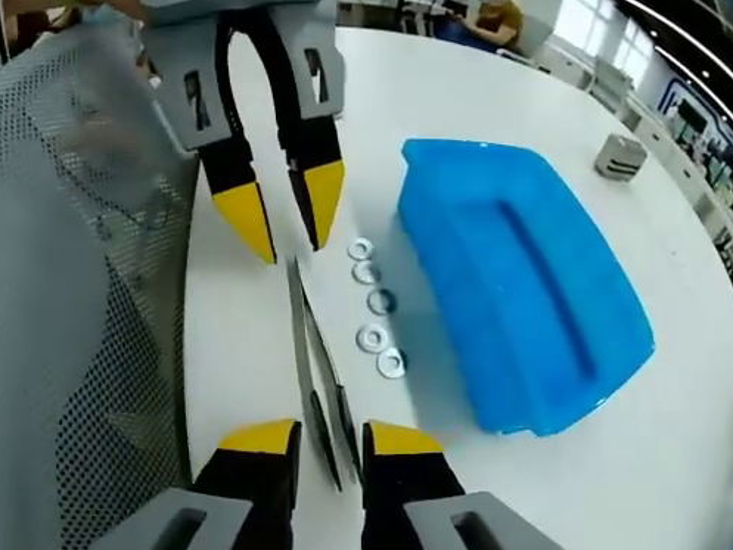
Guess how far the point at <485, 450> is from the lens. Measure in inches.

5.2

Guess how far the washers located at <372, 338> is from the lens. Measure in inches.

6.2

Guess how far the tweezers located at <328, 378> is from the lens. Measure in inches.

5.6

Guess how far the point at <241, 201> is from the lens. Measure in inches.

4.9

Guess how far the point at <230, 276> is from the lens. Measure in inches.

6.3

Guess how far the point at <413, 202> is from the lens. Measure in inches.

7.0

